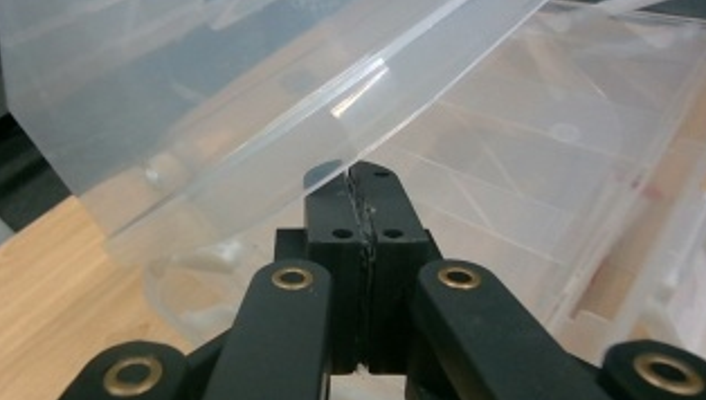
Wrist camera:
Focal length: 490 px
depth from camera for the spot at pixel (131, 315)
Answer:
12.9 in
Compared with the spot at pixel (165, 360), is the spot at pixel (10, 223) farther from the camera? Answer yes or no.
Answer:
yes
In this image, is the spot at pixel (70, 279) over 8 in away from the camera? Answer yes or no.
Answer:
yes
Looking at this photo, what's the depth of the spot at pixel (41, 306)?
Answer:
13.3 in
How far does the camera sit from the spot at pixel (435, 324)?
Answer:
2.8 in
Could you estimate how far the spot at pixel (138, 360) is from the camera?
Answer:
2.4 in
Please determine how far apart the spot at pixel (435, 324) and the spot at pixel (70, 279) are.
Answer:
14.5 in
